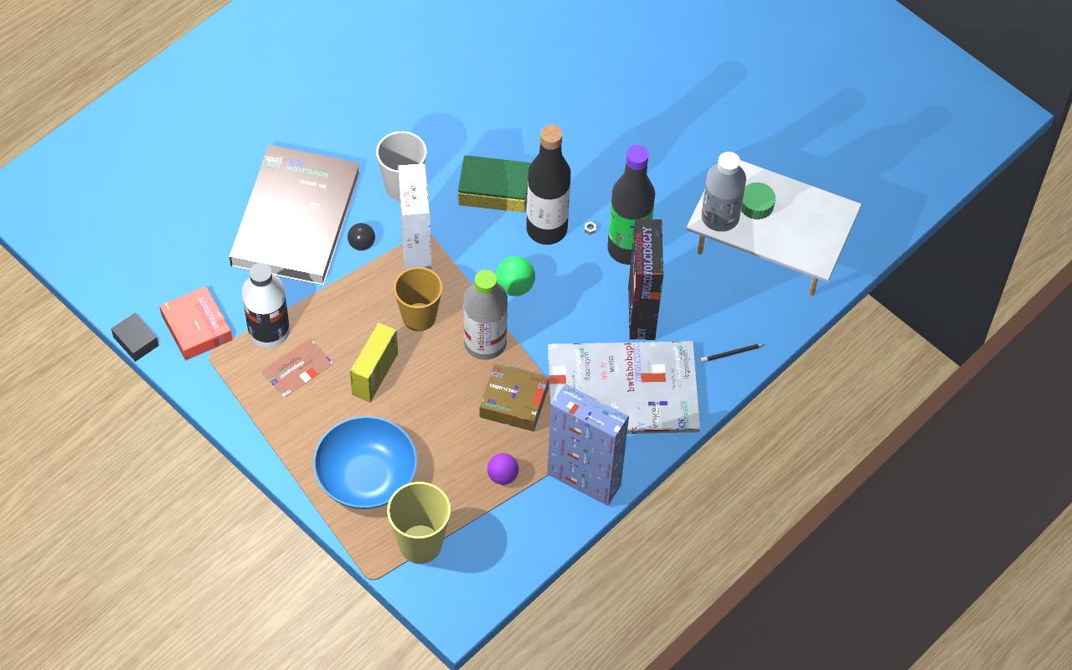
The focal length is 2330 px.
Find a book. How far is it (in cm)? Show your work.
Pixel: (296, 214)
Endpoints: (249, 199), (341, 229)
Apparent span = √((341 - 249)² + (229 - 199)²) = 97 px
Actual span ≈ 14.2 cm
Depth = focal length × actual span / apparent span = 2330 × 14.2 / 97 = 341.1 cm
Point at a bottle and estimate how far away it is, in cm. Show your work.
Pixel: (485, 316)
Endpoints: (464, 314), (507, 314)
Apparent span = 507 - 464 = 43 px
Actual span ≈ 5.8 cm
Depth = focal length × actual span / apparent span = 2330 × 5.8 / 43 = 314.3 cm
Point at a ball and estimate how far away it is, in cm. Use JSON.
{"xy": [361, 236], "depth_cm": 331.9}
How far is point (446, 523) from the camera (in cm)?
301.7
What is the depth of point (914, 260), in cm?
404.1
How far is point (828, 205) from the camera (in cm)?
332.4
